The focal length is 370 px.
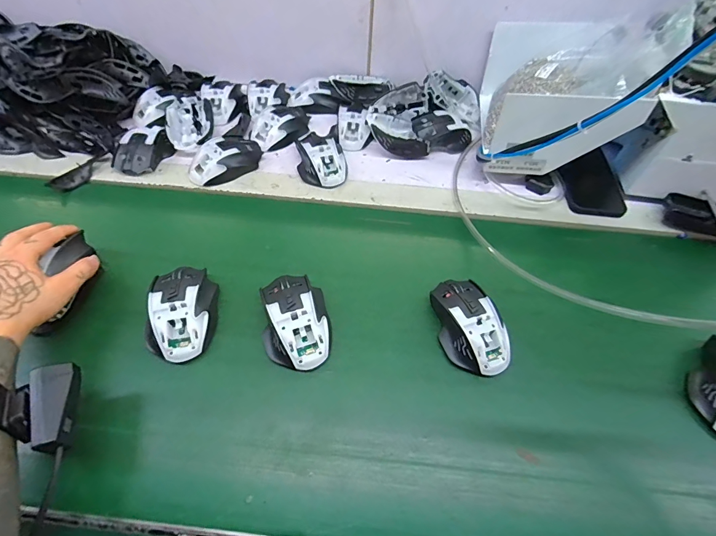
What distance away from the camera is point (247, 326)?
43.3 centimetres

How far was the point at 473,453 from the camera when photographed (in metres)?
0.365

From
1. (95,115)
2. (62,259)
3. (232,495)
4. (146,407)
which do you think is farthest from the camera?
(95,115)

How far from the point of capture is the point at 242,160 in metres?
0.565

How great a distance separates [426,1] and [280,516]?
0.761m

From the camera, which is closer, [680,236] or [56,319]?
[56,319]

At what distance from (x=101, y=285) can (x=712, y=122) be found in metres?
0.774

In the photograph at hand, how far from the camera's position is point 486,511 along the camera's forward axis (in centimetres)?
33.5

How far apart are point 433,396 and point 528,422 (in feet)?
0.325

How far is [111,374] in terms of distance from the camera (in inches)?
15.68

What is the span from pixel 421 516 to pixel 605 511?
171 mm

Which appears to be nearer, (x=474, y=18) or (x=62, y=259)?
(x=62, y=259)

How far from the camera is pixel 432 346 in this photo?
431 millimetres

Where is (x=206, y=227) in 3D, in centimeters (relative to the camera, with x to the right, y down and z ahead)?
(-20.8, -5.5, 51.1)

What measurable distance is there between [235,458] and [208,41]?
0.678m

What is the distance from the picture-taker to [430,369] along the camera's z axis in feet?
1.360

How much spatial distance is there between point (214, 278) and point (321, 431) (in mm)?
231

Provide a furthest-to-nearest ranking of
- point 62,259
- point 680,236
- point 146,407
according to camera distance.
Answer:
point 680,236 > point 62,259 > point 146,407

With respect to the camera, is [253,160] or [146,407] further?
[253,160]

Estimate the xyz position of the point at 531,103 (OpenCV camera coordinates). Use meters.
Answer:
(0.223, -0.212, 0.478)

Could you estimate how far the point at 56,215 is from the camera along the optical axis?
0.523 m

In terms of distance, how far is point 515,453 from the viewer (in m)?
0.368

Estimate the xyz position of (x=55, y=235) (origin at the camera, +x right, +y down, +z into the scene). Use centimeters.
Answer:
(-33.8, -3.7, 41.5)
